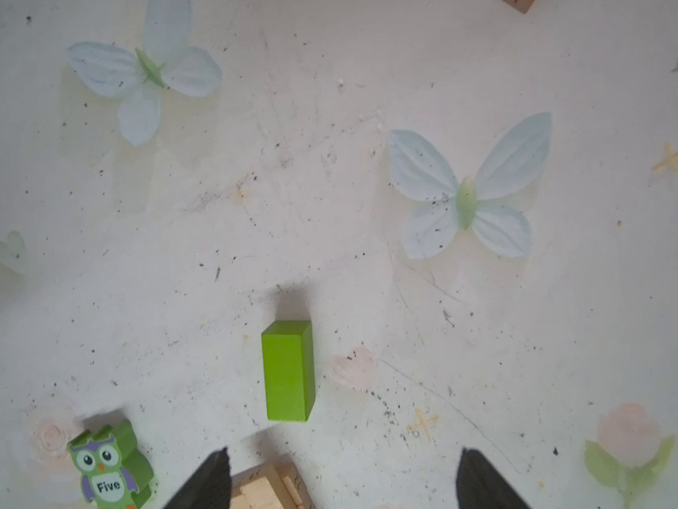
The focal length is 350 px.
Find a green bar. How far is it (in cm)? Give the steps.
Location: (286, 338)
Edges: (265, 372), (313, 370)
Size in the image = sqrt((313 - 265)^2 + (372 - 370)^2) = 48 px
Actual size: about 3.3 cm
Distance = focal length * actual size / size in the image = 350 * 3.3 / 48 = 24.1 cm
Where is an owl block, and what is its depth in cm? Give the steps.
Location: (116, 470)
Edges: (81, 480), (146, 460)
Size in the image = sqrt((146 - 81)^2 + (480 - 460)^2) = 68 px
Actual size: about 5.5 cm
Distance = focal length * actual size / size in the image = 350 * 5.5 / 68 = 28.3 cm
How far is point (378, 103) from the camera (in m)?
0.234
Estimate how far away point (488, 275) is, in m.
0.242
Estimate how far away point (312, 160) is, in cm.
24.5
